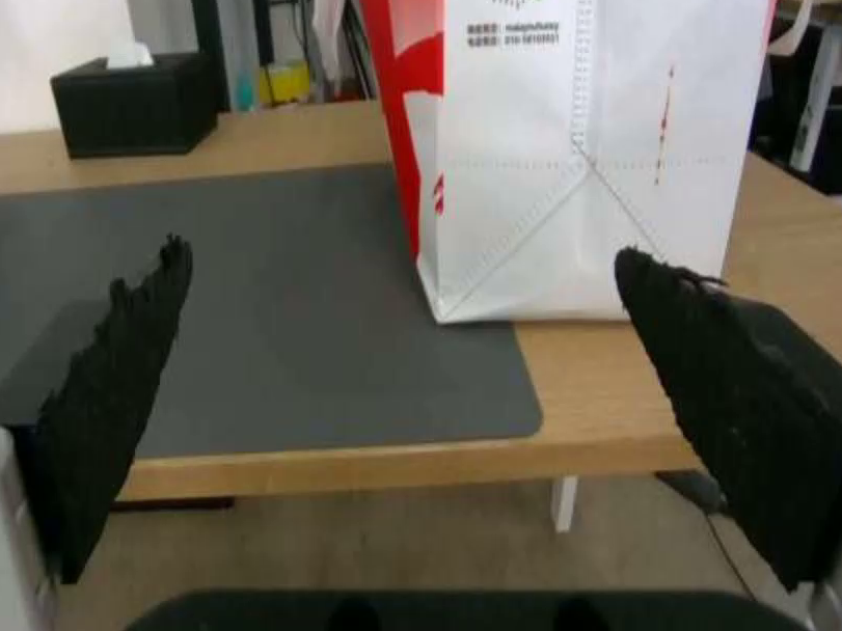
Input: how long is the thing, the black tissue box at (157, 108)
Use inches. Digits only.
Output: 9.1
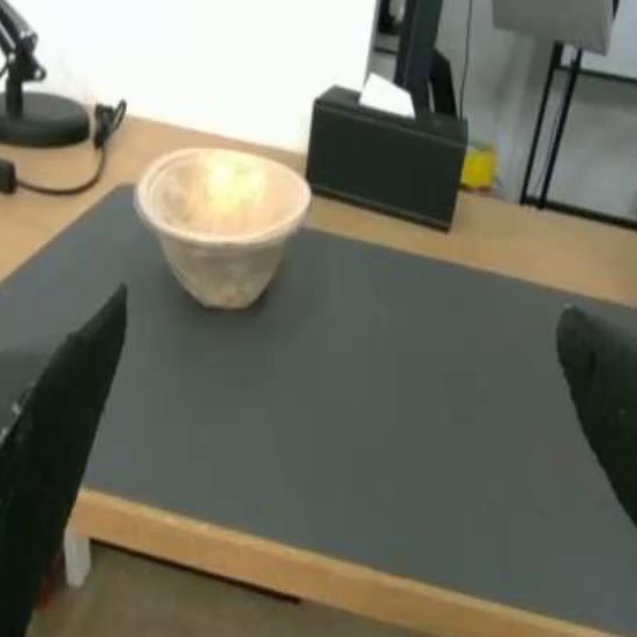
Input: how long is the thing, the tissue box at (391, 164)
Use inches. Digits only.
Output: 7.6
